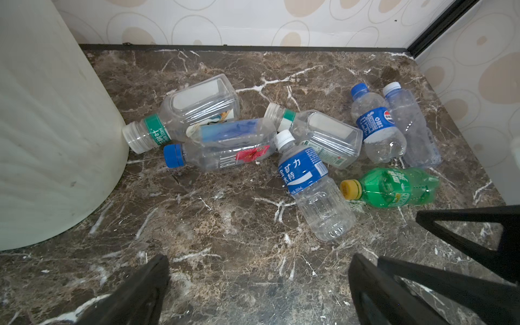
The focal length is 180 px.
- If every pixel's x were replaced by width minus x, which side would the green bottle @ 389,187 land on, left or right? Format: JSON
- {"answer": "left"}
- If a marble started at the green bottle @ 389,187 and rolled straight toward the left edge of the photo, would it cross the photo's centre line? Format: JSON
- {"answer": "yes"}
